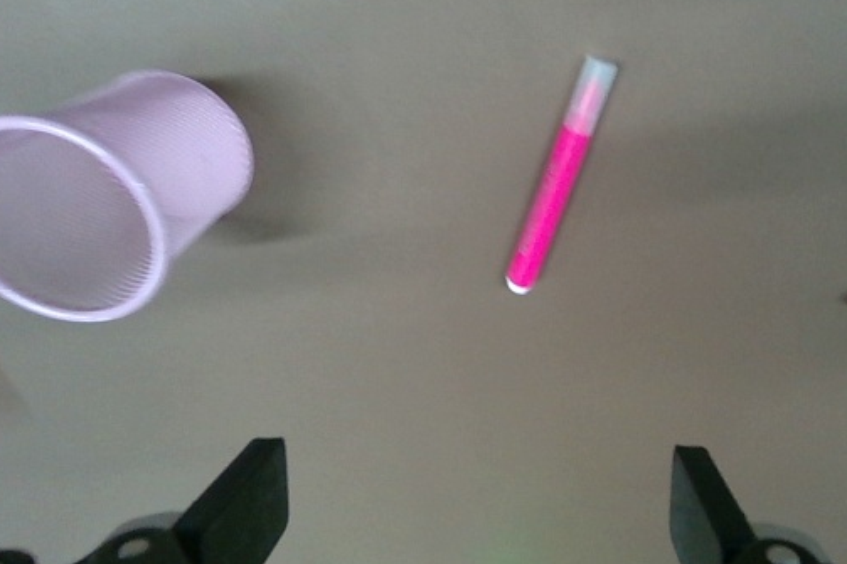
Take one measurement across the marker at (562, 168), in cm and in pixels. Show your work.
Actual size ≈ 13.2 cm
Endpoints: (516, 291), (603, 61)
Size in pixels = √((603 − 516)² + (291 − 61)²) = 246 px
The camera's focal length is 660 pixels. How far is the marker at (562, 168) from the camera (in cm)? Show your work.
Depth = focal length × actual size ÷ size in pixels = 660 × 13.2 ÷ 246 = 35.4 cm
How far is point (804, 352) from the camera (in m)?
0.392
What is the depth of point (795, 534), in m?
0.462
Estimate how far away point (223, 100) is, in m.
0.332
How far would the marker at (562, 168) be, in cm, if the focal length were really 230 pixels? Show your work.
Depth = focal length × actual size ÷ size in pixels = 230 × 13.2 ÷ 246 = 12.3 cm
